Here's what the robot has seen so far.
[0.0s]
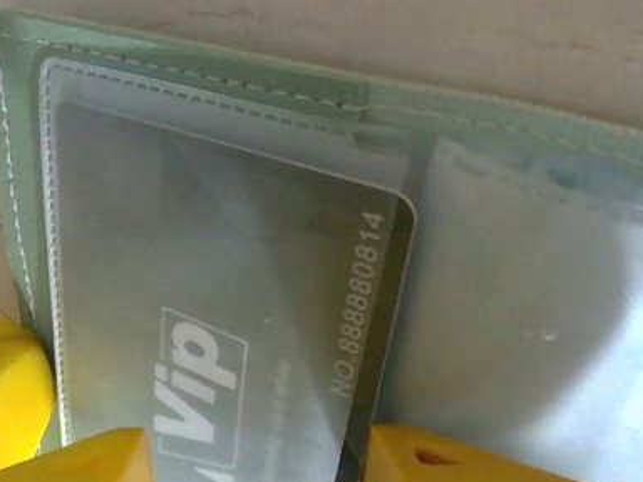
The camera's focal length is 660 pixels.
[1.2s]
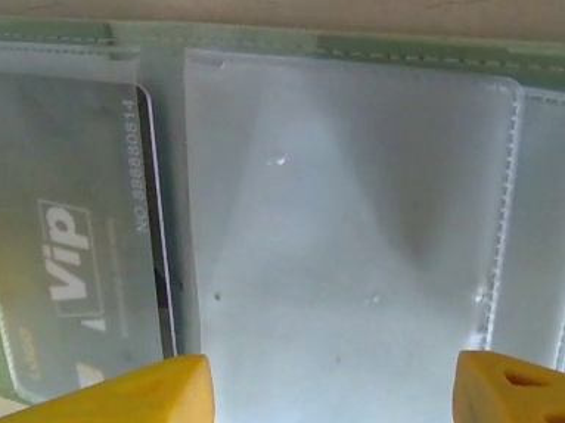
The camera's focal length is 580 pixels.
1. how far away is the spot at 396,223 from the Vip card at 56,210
7.5cm
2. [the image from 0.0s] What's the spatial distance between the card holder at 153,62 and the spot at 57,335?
5.4cm
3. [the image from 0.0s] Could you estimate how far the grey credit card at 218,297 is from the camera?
9.4cm
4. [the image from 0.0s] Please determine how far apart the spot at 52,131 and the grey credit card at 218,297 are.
3.5cm
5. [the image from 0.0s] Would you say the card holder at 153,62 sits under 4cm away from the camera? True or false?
False
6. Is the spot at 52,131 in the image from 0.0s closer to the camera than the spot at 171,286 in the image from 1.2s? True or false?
True
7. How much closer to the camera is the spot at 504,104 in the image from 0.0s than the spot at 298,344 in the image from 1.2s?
3.7cm
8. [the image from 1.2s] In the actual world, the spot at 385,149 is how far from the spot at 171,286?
5.5cm
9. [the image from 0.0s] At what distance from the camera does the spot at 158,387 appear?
10.5cm
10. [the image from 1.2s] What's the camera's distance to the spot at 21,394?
16.2cm
